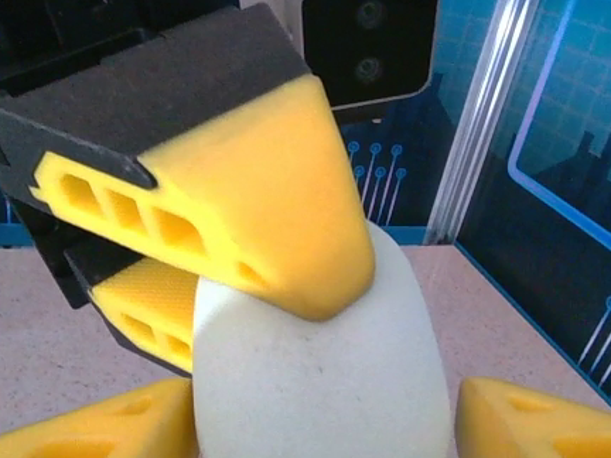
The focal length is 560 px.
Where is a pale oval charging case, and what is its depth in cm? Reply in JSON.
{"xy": [318, 351], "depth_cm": 8.7}
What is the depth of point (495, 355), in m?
0.660
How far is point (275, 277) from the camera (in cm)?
8.7
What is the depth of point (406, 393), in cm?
8.5
